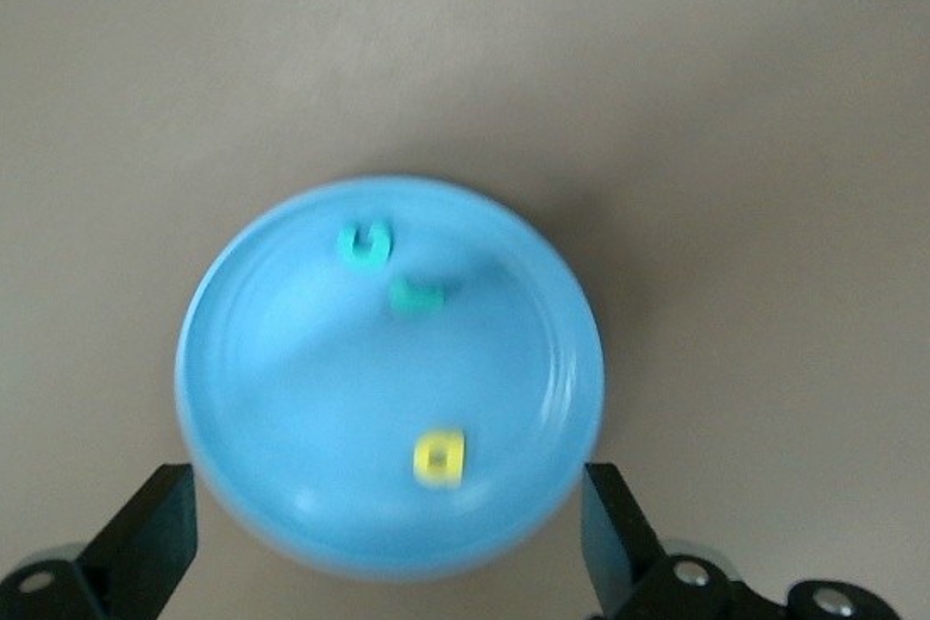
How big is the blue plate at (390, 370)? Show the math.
Real size ≈ 19.9 cm
Edge pixels: (177, 377), (603, 377)
Apparent size = 603 - 177 = 426 px
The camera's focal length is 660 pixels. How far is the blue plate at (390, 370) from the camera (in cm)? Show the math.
Distance from the camera = focal length · real size / apparent size = 660 · 19.9 / 426 = 30.8 cm
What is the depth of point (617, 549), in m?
0.119
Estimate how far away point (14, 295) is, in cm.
31.7
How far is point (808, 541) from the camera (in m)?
0.346
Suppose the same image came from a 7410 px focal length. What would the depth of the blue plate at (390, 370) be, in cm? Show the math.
Distance from the camera = focal length · real size / apparent size = 7410 · 19.9 / 426 = 346.1 cm
